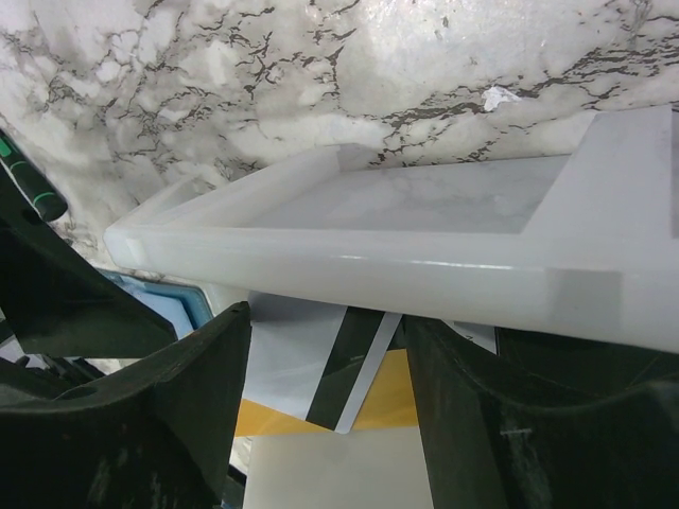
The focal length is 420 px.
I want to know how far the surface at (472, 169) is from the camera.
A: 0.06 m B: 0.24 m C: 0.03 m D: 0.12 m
D: 0.12 m
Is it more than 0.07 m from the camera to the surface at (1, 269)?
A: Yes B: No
A: Yes
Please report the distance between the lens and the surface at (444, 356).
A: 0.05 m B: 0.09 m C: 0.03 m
B: 0.09 m
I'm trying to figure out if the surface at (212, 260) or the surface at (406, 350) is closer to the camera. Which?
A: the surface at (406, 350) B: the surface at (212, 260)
B: the surface at (212, 260)
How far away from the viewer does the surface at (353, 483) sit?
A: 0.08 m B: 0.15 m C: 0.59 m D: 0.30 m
B: 0.15 m
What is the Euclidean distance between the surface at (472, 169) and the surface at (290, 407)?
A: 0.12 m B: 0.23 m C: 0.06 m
A: 0.12 m
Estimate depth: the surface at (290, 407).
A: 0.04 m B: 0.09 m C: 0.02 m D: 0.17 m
D: 0.17 m
